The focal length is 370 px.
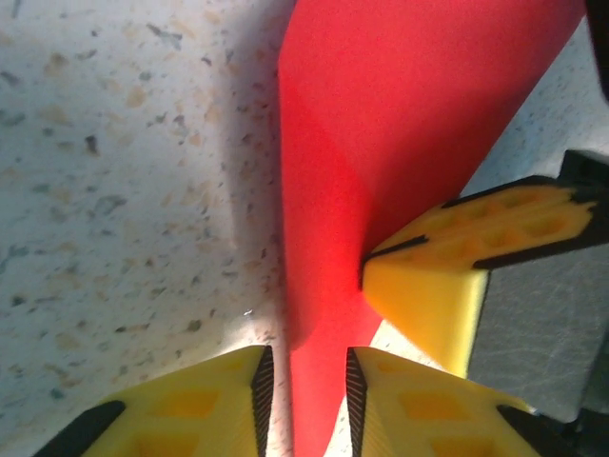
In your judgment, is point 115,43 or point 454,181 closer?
point 115,43

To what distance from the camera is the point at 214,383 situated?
7.0 cm

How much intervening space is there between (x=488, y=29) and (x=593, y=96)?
12.4cm

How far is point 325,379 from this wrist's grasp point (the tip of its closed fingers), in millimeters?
38

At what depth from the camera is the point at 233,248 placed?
0.10 meters

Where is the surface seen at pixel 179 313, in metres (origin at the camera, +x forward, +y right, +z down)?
(0.090, -0.030, 0.021)

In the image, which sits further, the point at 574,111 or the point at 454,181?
the point at 574,111

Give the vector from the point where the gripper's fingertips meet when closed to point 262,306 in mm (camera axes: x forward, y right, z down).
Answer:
(11, -13, -12)

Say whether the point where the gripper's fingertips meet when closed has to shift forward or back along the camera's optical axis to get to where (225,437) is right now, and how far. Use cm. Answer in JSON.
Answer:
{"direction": "back", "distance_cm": 3.9}

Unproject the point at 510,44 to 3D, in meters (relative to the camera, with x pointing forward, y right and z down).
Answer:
(0.140, 0.079, -0.070)

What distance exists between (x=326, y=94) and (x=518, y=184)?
0.08 meters

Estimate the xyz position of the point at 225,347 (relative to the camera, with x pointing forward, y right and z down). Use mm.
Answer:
(101, -21, 32)

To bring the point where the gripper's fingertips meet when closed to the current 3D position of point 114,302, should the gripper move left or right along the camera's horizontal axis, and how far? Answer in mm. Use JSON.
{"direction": "left", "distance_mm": 43}

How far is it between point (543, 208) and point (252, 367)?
0.09 metres

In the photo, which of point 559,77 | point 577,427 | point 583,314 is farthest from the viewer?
point 577,427

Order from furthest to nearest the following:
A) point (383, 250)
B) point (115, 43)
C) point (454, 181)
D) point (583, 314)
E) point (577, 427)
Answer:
point (577, 427), point (454, 181), point (383, 250), point (583, 314), point (115, 43)

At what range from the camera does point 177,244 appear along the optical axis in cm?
8.6

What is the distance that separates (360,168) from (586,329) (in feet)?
0.23

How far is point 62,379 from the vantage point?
0.08 m

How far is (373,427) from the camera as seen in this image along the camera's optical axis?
6.6cm

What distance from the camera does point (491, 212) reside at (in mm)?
120

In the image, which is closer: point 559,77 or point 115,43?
point 115,43

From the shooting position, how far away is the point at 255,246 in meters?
0.10

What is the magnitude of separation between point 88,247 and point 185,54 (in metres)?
0.04

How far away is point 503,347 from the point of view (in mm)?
97

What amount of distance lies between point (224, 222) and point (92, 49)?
0.04m

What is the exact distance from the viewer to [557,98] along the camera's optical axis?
0.18 m
